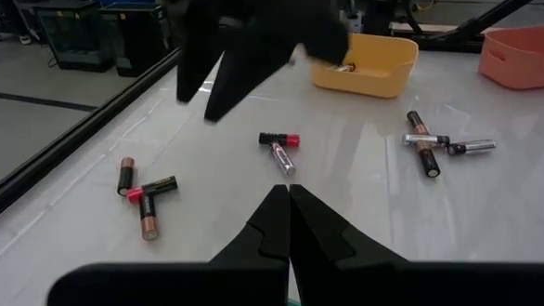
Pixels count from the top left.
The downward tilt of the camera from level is 40°.
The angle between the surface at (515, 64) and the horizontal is 87°.
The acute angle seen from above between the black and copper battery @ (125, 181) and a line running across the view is 76°.
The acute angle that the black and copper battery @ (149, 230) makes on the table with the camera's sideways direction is 68°.
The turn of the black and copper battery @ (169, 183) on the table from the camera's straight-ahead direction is 62°.
